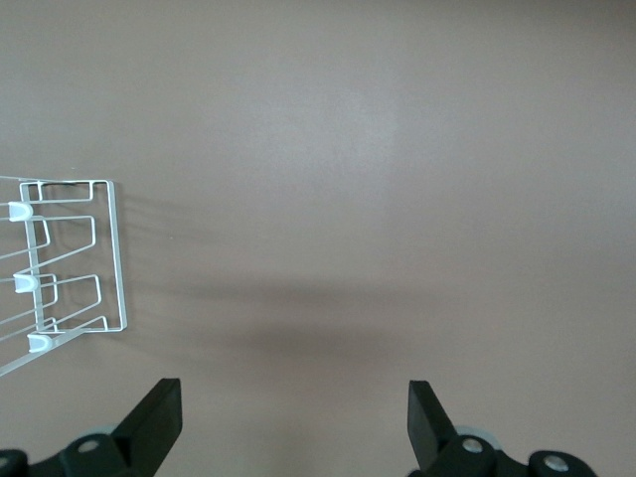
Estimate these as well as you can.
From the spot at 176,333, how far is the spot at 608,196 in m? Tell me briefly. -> Around 0.676 m, point to point.
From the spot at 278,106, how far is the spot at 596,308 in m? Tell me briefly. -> Around 0.560 m, point to point.
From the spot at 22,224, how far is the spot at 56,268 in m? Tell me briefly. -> Around 0.082 m, point to point.
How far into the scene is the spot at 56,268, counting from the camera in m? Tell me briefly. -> 0.581 m, roughly.
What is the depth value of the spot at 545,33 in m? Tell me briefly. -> Maybe 0.529 m.
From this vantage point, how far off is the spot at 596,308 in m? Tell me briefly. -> 0.576 m.
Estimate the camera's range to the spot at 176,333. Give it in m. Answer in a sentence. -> It's roughly 0.593 m from the lens.
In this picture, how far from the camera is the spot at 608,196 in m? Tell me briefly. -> Roughly 0.555 m.
